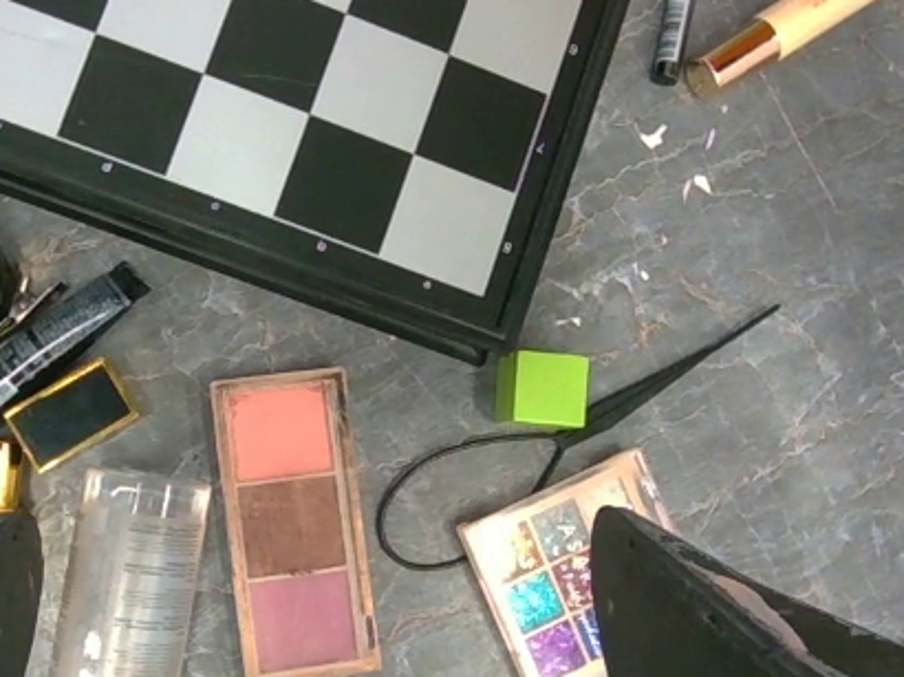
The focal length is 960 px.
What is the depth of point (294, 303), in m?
0.337
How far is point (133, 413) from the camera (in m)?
0.312
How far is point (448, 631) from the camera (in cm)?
33.8
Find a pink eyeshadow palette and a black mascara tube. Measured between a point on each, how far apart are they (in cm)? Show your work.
Pink eyeshadow palette: pixel (278, 413), depth ≈ 32.9 cm
Black mascara tube: pixel (45, 342), depth ≈ 30.8 cm
Offset across the image ≈ 7.8 cm
Depth offset = 32.9 - 30.8 = 2.1 cm
Total distance = √(offset across the image² + depth offset²) = √(7.8² + 2.1²) = 8.1 cm
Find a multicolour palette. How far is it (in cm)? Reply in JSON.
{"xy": [525, 545], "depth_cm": 33.5}
